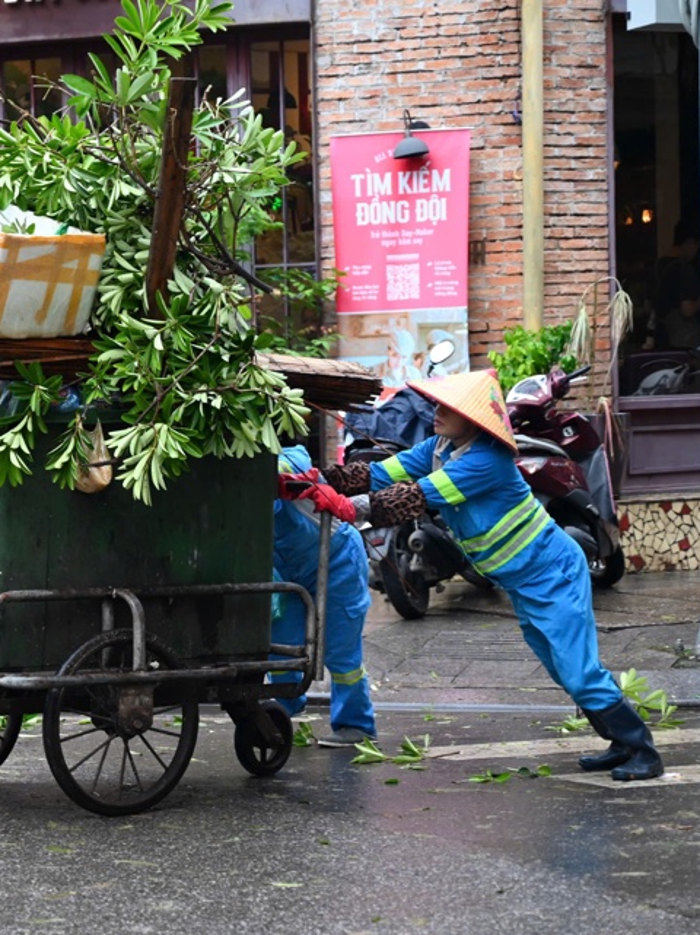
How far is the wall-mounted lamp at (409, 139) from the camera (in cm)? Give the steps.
Edge pixels: (407, 109), (407, 159)
Actual size ≈ 31.3 cm
Apparent size = 159 − 109 = 50 px
Focal length ≈ 1810 px
Distance from the camera = focal length × actual size ÷ apparent size = 1810 × 31.3 ÷ 50 = 1133.1 cm
